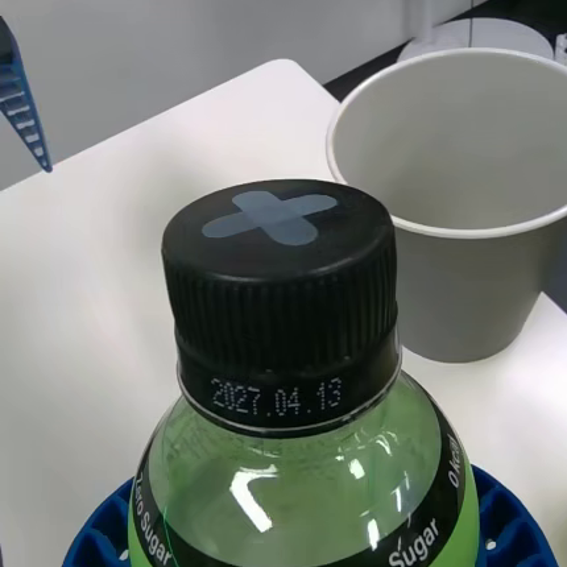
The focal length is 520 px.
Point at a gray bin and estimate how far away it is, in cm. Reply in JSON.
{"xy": [487, 249], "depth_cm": 34.0}
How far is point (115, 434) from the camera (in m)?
0.543
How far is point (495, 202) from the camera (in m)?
0.541
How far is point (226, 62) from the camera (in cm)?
180.3
